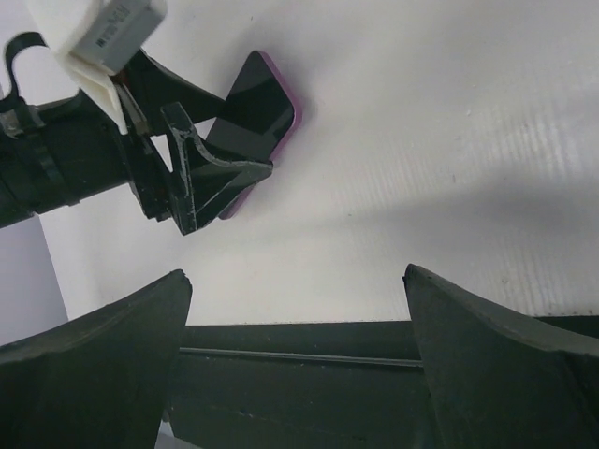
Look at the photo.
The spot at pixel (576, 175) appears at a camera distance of 18.4 centimeters.
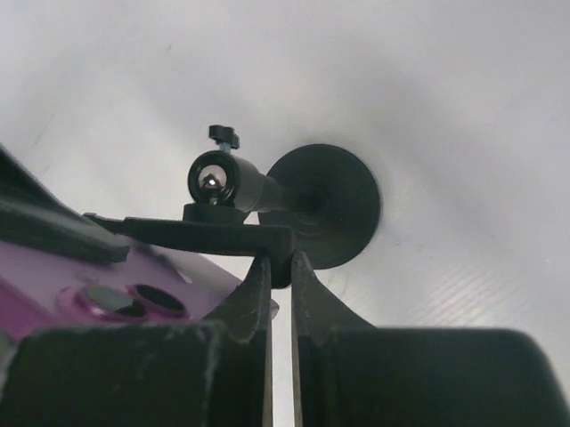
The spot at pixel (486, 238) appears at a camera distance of 27.7 centimeters.
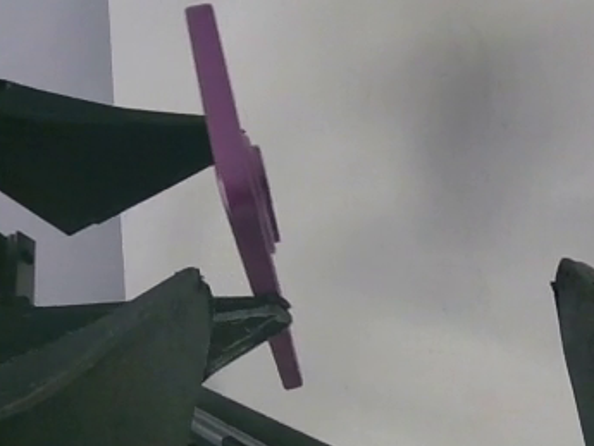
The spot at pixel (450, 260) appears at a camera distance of 34.1 centimeters.
